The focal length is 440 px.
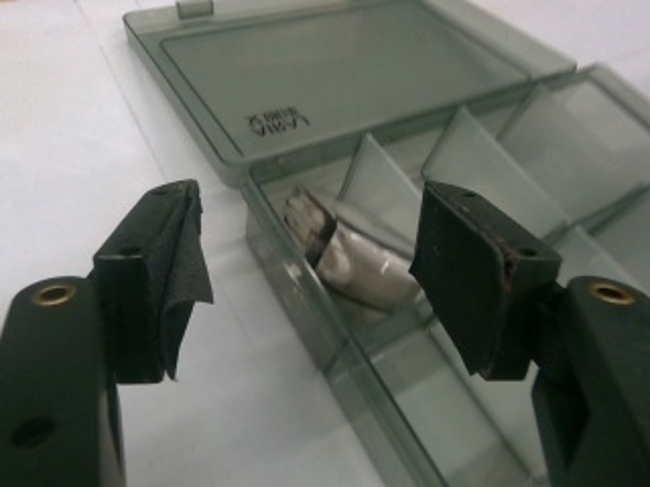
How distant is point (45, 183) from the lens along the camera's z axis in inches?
6.67

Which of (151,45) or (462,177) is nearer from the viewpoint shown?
(462,177)

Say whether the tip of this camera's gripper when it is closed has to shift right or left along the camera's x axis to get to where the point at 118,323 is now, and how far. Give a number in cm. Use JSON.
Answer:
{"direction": "left", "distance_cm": 3.2}

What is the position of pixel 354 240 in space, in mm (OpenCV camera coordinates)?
(8, -1, 130)

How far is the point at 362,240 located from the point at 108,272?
0.08 metres

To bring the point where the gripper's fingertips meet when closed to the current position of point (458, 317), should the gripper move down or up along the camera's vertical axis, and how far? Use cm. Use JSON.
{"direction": "down", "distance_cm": 2.0}

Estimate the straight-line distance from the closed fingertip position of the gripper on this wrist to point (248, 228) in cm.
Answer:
6.7

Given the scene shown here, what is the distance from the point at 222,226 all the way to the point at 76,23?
15.0cm

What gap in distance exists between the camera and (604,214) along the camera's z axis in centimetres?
18.2

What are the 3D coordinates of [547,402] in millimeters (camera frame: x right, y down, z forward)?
(37, 26, 76)

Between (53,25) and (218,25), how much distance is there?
86 millimetres

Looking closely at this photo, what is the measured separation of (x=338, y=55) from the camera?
25.6 centimetres

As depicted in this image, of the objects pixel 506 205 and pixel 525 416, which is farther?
pixel 506 205

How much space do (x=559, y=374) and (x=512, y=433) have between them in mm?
93

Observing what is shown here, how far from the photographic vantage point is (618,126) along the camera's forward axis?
231mm

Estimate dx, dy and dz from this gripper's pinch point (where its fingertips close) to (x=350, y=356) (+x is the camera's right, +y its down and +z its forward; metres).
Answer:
(0.011, 0.035, 0.013)

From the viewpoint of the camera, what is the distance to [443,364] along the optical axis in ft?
0.55

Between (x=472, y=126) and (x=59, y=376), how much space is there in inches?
6.75

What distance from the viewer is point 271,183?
143 mm

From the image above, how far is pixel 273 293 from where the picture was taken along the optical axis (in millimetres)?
168

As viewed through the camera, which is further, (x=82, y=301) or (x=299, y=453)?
(x=299, y=453)

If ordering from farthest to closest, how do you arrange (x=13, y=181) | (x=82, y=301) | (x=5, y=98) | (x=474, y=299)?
(x=5, y=98)
(x=13, y=181)
(x=474, y=299)
(x=82, y=301)

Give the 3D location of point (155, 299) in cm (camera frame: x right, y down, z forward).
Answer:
(-3.0, 1.0, 7.7)

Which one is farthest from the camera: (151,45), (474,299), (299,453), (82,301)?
(151,45)

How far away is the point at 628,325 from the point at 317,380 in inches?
4.09

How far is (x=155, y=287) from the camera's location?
76 millimetres

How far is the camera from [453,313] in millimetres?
98
